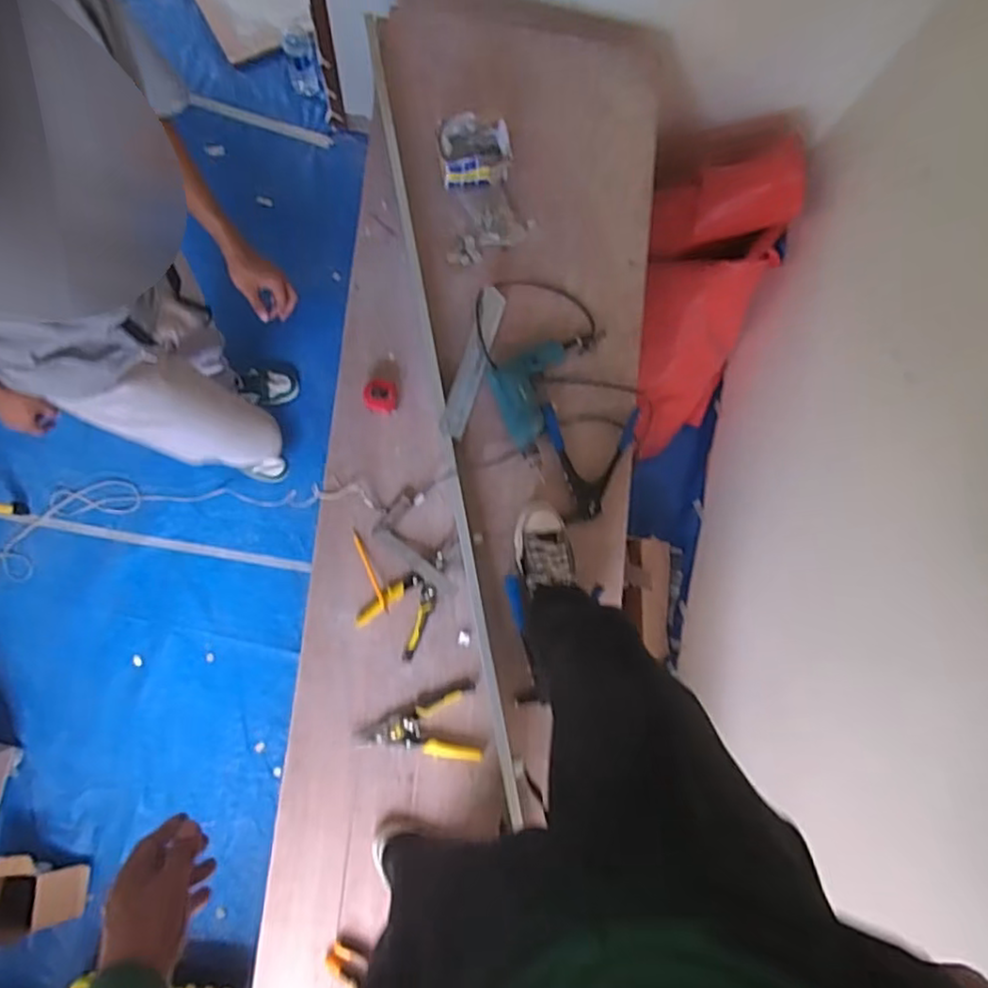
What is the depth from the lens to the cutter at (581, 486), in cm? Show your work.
Edges: (637, 409), (568, 519)
Real span across the line of sight ≈ 25.8 cm
Span in the image = √((637 − 568)² + (519 − 409)²) = 130 px
Focal length ≈ 670 px
Depth = focal length × real span ÷ span in the image = 670 × 25.8 ÷ 130 = 133.0 cm
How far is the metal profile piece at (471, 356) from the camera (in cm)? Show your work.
Edges: (495, 288), (451, 438)
Real span across the line of sight ≈ 30.6 cm
Span in the image = √((495 − 451)² + (438 − 288)²) = 156 px
Depth = focal length × real span ÷ span in the image = 670 × 30.6 ÷ 156 = 131.4 cm
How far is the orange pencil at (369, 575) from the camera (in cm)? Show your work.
Edges: (355, 529), (386, 611)
Real span across the line of sight ≈ 16.6 cm
Span in the image = √((386 − 355)² + (611 − 529)²) = 88 px
Depth = focal length × real span ÷ span in the image = 670 × 16.6 ÷ 88 = 126.4 cm
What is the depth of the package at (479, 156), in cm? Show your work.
Edges: (469, 112), (469, 188)
Real span across the line of sight ≈ 15.0 cm
Span in the image = 188 − 112 = 76 px
Depth = focal length × real span ÷ span in the image = 670 × 15.0 ÷ 76 = 132.2 cm
